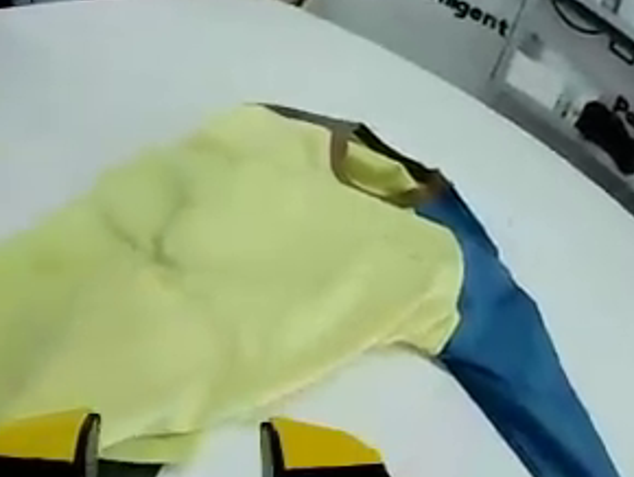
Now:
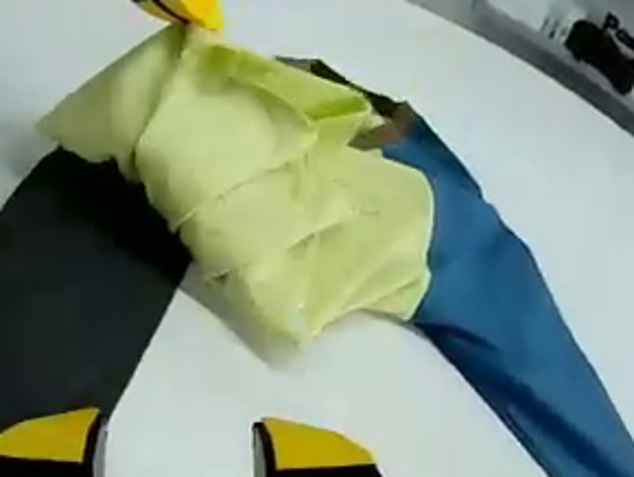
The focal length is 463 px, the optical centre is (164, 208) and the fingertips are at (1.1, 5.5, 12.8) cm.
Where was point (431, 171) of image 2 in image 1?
[458, 230]
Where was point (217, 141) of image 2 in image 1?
[264, 184]
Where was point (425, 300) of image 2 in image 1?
[452, 338]
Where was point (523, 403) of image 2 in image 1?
[529, 432]
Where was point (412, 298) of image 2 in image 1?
[441, 336]
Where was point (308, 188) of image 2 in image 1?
[347, 233]
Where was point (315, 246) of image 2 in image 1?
[353, 283]
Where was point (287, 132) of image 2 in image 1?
[329, 184]
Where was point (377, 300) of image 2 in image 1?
[412, 335]
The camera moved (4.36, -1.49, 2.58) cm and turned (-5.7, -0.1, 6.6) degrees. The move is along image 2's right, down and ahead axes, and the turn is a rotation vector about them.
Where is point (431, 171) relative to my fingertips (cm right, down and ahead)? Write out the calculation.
In image 1: (458, 230)
Lens distortion: too large to triangulate
Depth ≈ 30.1 cm
Right of the camera ≈ 19.8 cm
Down from the camera ≈ -2.7 cm
Offset = (right, down, depth) - fingertips = (19.8, -2.7, 30.1) - (1.1, 5.5, 12.8) = (18.7, -8.2, 17.3) cm
Between the fingers? no
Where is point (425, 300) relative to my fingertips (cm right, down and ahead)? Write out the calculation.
In image 1: (452, 338)
Lens distortion: too large to triangulate
Depth ≈ 22.9 cm
Right of the camera ≈ 14.8 cm
Down from the camera ≈ 5.3 cm
Offset = (right, down, depth) - fingertips = (14.8, 5.3, 22.9) - (1.1, 5.5, 12.8) = (13.7, -0.2, 10.1) cm
Between the fingers? no
